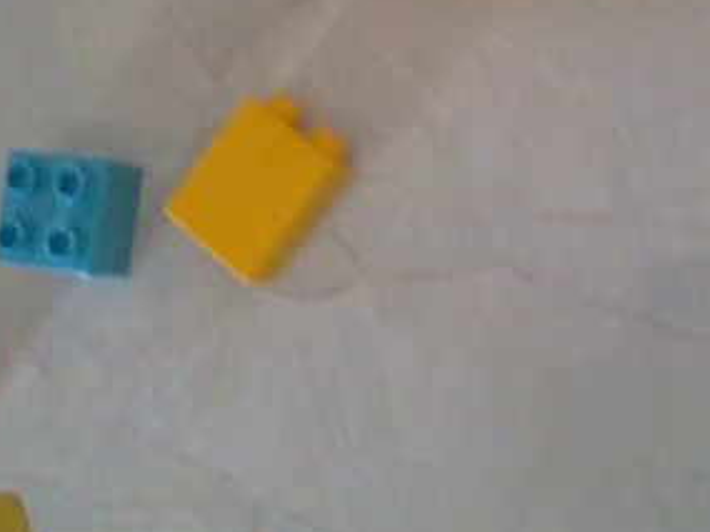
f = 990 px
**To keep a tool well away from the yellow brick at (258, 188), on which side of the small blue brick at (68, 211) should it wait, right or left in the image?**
left

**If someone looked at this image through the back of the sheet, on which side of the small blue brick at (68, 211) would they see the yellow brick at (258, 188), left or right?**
left

